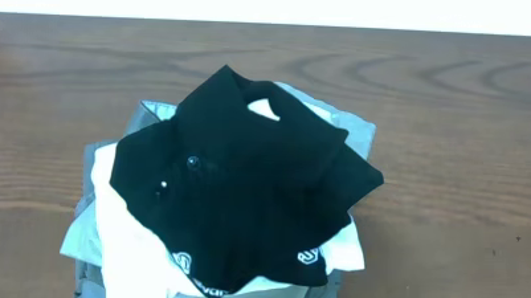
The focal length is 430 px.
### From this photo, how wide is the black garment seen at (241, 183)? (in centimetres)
19.1 centimetres.

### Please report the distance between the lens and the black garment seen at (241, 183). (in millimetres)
370 millimetres.

